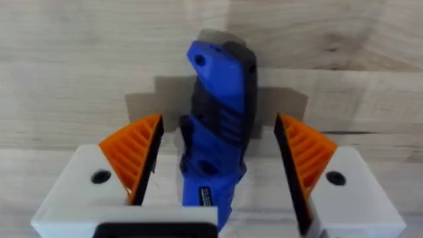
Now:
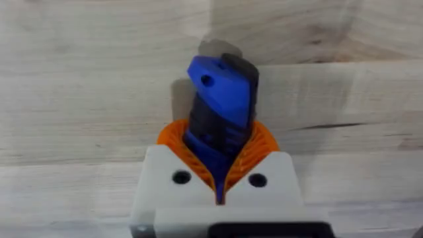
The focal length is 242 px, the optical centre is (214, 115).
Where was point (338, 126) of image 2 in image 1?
[347, 134]
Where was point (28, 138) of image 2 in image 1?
[49, 124]
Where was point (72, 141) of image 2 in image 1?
[89, 130]
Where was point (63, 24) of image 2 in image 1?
[95, 17]
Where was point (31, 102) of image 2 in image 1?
[55, 90]
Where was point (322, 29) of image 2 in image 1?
[339, 37]
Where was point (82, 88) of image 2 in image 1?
[105, 79]
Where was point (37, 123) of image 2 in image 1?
[58, 110]
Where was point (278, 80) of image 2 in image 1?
[293, 84]
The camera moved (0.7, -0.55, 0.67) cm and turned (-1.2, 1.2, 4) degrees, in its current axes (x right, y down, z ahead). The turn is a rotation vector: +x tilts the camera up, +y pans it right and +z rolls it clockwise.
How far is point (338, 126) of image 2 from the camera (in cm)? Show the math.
In image 1: (347, 134)
Lens distortion: small
Corrected for the turn = (347, 134) rotated by (1.2, -1.2, -4) degrees = (341, 120)
Disparity in y = 120 - 126 = -6 px, too small to triangulate
Depth by eye ~ 21.1 cm
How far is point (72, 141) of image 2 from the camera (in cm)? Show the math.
In image 1: (89, 130)
Lens distortion: small
Corrected for the turn = (89, 130) rotated by (1.2, -1.2, -4) degrees = (84, 134)
Disparity in x = 84 - 72 = 12 px
Pixels from centre = 84 - 214 = -130 px
Depth = (focal length * move right - pixels from centre * move ahead) / disparity = (242 * 0.7 - (-130) * 0.67) / 12 = (169.4 - (-87.1)) / 12 = 256.5 / 12 = 21.4 cm
